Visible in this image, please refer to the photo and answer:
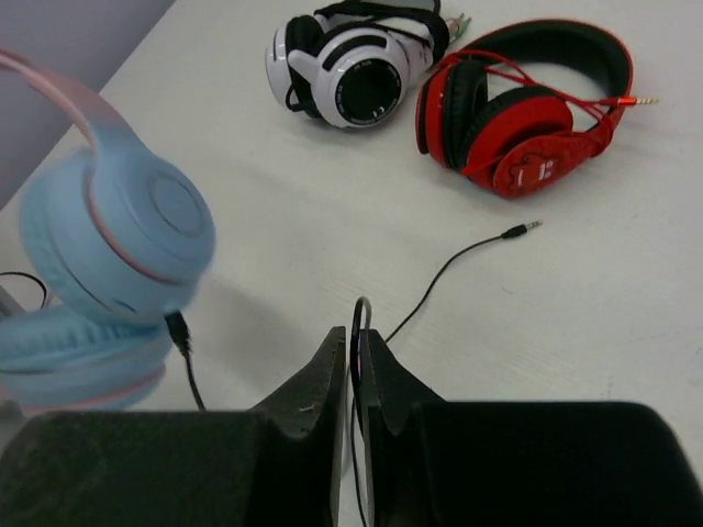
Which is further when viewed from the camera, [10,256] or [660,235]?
[10,256]

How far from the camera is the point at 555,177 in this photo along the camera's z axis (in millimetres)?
332

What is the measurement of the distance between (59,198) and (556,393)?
31.5cm

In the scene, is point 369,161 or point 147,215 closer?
point 147,215

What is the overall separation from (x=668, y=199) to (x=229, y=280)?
390 mm

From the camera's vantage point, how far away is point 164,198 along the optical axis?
0.684 ft

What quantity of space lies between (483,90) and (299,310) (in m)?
0.245

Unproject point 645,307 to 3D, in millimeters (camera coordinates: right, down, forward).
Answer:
(203, 29, 302)

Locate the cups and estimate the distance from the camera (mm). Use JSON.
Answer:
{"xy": [111, 259], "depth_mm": 190}

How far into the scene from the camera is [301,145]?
0.480m

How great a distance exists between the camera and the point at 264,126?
0.512 m

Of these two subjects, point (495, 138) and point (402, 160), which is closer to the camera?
point (495, 138)

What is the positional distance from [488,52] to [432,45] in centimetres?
7.2

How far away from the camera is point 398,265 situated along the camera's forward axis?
38.1 centimetres

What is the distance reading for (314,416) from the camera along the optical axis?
0.076 meters

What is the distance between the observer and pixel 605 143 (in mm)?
320

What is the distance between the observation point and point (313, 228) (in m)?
0.428

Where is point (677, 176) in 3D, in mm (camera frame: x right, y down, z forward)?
(248, -70, 331)
